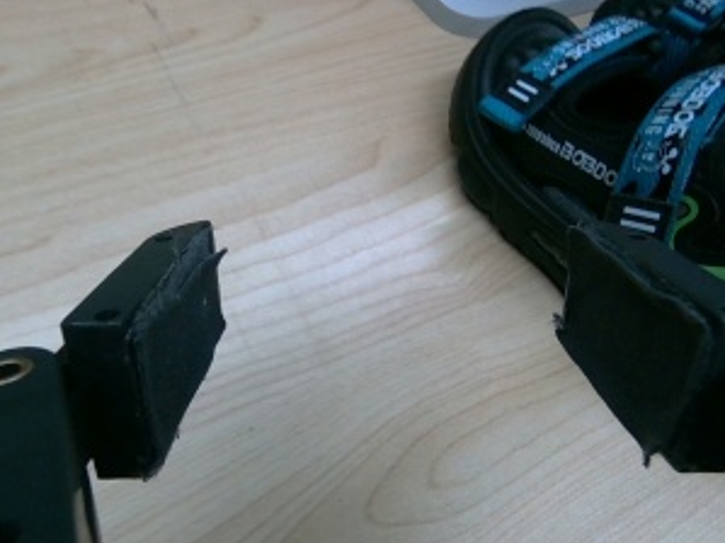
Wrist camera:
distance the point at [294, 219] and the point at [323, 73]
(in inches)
3.4in.

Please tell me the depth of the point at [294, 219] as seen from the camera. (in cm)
19.8cm.

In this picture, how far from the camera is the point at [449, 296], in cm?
19.1cm.

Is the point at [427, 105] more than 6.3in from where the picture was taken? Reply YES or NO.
YES.

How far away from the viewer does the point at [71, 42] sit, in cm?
22.9cm.

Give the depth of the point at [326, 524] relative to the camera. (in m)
0.145m.

